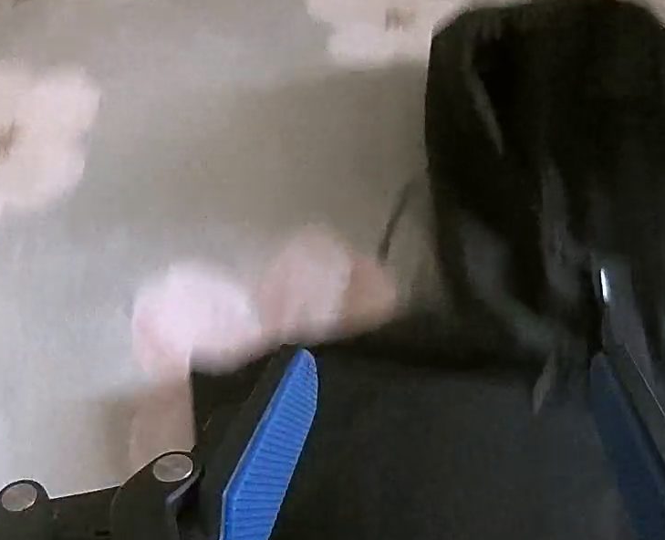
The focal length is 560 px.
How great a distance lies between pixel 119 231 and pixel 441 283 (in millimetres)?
220

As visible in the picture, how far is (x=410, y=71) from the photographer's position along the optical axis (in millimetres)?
483

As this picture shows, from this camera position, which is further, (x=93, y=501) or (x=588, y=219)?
(x=588, y=219)

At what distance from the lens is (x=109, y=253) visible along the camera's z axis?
1.175 feet

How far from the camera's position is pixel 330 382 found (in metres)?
0.298

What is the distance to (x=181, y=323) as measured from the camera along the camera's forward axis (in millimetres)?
337

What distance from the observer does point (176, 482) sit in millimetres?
79

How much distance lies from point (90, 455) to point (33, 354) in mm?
74

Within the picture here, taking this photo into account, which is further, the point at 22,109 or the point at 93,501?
the point at 22,109

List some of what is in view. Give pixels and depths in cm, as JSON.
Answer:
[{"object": "black hooded jacket", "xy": [470, 497], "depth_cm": 27.1}, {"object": "floral bedspread", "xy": [123, 96], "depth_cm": 43.7}]

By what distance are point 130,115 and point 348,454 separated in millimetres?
310

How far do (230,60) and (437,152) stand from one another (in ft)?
0.694

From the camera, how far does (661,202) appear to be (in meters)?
0.363

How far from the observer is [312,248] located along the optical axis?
374mm

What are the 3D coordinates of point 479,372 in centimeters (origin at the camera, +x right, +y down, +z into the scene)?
(8.0, 5.8, 30.4)

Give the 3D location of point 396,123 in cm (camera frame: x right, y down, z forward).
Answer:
(5.0, -11.8, 44.6)

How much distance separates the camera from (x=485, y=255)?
0.330 metres

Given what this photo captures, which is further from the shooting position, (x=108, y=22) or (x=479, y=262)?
(x=108, y=22)
